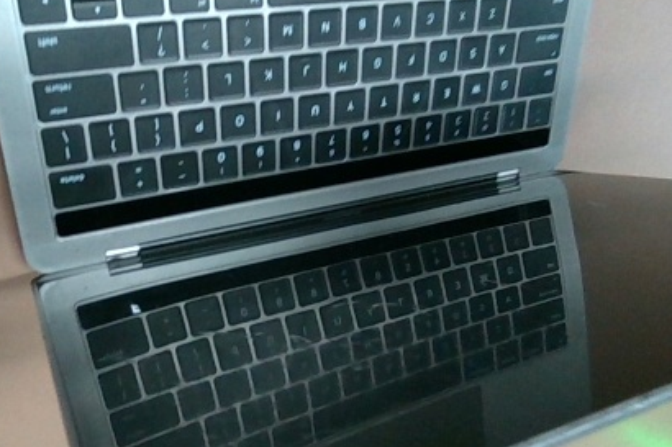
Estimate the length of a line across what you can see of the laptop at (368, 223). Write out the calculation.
Physical span ~ 23.6 cm
Opposite edges: (18, 223), (571, 223)
Apparent span = 571 - 18 = 553 px
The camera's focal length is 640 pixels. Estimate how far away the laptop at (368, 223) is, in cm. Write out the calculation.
Depth = focal length * physical span / apparent span = 640 * 23.6 / 553 = 27.3 cm
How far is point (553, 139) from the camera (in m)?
0.37
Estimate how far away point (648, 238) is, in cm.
23.8
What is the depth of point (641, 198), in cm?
29.5
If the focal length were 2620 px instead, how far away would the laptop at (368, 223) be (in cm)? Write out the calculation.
Depth = focal length * physical span / apparent span = 2620 * 23.6 / 553 = 111.8 cm
